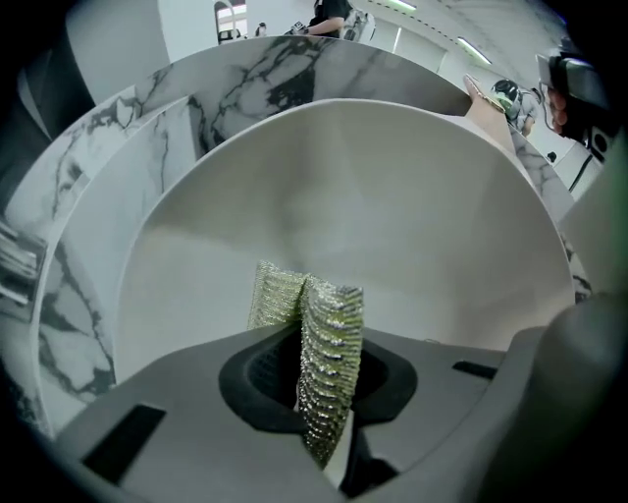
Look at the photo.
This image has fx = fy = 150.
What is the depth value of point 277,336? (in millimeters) 82 mm
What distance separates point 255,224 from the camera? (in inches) 3.8 in
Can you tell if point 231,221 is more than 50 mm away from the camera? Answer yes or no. Yes
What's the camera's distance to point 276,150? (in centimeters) 7.4 cm
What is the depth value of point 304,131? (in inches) 2.8 in
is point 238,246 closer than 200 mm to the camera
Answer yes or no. Yes
